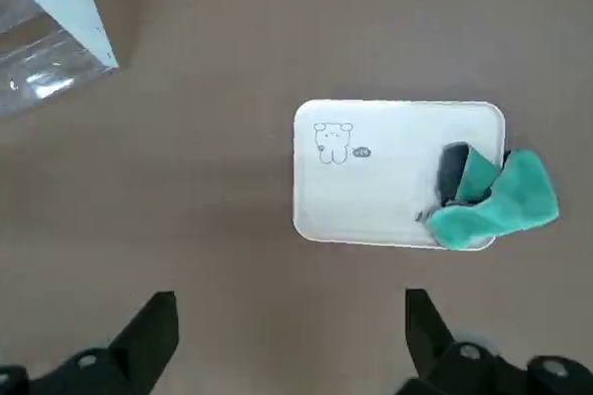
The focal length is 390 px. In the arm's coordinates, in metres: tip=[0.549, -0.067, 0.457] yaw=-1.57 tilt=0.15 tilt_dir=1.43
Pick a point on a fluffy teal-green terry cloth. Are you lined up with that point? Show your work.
Fluffy teal-green terry cloth: at (489, 200)
Spot straight below the gripper: (355, 164)
Gap right in the picture ≈ 0.185 m
Gap up in the picture ≈ -0.041 m
Picture right, in the arm's axes = (cos(yaw), sin(yaw)) = (cos(-1.57), sin(-1.57)) = (0.001, -1.000)
Picture up, in the arm's axes = (-sin(yaw), cos(yaw)) = (1.000, 0.001)
Move = gap right × picture right + gap up × picture up = 0.185 × (0.001, -1.000) + (-0.041) × (1.000, 0.001) = (-0.041, -0.185) m
Goal = tip + move = (0.549, -0.067) + (-0.041, -0.185) = (0.508, -0.252) m
Length of the move = √((-0.041)² + (-0.185)²) = 0.189 m
Lined up (within 0.02 m)? 0.189 ≥ 0.02, so no
